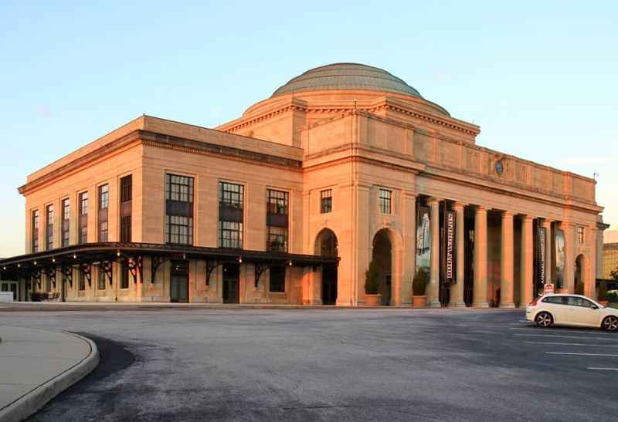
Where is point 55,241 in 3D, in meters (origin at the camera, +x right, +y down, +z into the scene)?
(-25.52, 3.03, 68.94)

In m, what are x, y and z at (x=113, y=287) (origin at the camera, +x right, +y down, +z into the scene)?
(-15.60, 6.11, 54.81)

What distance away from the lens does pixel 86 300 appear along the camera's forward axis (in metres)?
58.6

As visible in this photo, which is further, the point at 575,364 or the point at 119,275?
the point at 119,275

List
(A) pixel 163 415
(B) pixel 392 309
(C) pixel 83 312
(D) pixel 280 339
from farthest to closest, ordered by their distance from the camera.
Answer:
(B) pixel 392 309 → (C) pixel 83 312 → (D) pixel 280 339 → (A) pixel 163 415

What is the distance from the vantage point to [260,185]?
59.4 metres

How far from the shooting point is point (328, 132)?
6053 centimetres

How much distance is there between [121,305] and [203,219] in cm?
1548

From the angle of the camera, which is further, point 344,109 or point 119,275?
point 344,109

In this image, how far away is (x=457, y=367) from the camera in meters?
13.2

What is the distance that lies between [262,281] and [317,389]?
159 ft

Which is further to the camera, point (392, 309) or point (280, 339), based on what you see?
point (392, 309)

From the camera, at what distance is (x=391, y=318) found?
1314 inches

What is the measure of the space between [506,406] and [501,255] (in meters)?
67.9

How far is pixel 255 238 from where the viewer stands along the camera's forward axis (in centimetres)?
5878

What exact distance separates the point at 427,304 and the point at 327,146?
17.2 metres

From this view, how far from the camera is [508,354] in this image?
1636 cm

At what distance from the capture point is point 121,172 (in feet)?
184

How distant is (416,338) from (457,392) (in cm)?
1057

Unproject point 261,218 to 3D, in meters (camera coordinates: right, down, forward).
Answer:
(-4.11, 0.67, 59.38)

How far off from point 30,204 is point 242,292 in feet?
111

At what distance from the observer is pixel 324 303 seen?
2475 inches

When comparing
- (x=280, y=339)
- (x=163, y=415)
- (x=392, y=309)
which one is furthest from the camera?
(x=392, y=309)
